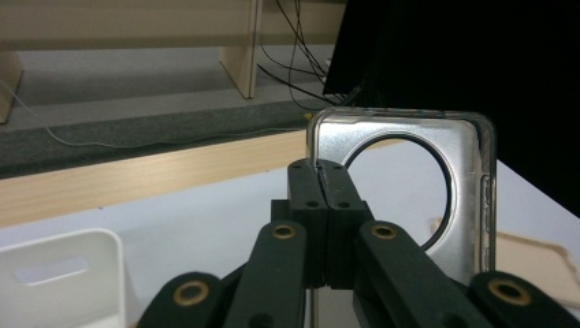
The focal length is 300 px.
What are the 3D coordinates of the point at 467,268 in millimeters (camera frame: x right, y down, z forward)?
(74, 43, 123)

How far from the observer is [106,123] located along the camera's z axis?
142.8 centimetres

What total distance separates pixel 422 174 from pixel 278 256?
44.1cm

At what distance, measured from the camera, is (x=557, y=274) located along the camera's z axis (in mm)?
349

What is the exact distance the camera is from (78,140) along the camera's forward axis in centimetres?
131.9

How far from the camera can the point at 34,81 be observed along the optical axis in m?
1.591

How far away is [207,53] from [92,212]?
6.784 ft

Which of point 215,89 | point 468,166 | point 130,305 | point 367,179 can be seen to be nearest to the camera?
point 468,166

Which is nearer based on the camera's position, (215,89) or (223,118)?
(223,118)

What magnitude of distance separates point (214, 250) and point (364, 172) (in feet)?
0.792

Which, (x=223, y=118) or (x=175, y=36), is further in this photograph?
(x=223, y=118)

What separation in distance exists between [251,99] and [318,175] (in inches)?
68.84

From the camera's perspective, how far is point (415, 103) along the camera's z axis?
1291 millimetres

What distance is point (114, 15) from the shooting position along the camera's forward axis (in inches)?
49.51

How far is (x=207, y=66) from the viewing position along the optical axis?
2.018 metres

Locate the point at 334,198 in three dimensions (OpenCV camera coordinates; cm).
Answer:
(1.3, 1.0, 8.4)

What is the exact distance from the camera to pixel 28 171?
115.7 centimetres
